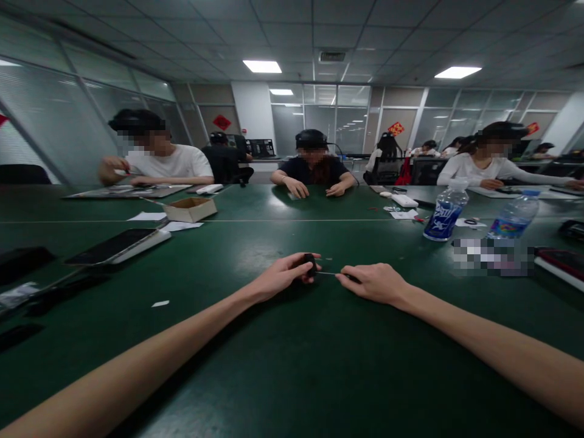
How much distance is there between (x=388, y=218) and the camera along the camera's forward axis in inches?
25.74

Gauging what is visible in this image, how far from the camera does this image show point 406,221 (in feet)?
2.077

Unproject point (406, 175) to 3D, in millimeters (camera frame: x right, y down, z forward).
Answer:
(1434, -737, 2170)

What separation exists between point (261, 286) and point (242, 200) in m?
0.719

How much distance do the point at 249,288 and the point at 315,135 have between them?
3.497 ft

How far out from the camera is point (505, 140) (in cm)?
97.7

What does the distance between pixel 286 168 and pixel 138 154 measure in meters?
1.038

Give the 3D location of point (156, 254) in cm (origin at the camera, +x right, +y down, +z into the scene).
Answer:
(-34.5, 12.2, 56.2)

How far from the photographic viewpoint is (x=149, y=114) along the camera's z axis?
1.093 meters

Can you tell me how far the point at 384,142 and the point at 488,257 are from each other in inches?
93.60

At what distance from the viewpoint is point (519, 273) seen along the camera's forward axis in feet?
1.405

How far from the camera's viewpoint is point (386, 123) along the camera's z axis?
5.316m

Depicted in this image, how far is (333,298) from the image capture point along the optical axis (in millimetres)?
320

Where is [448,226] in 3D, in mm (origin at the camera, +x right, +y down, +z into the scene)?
(424, 26, 448)

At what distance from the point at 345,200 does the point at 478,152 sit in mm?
1095

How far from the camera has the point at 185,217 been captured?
0.700m

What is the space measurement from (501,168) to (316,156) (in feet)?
4.354

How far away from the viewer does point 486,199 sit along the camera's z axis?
854 mm
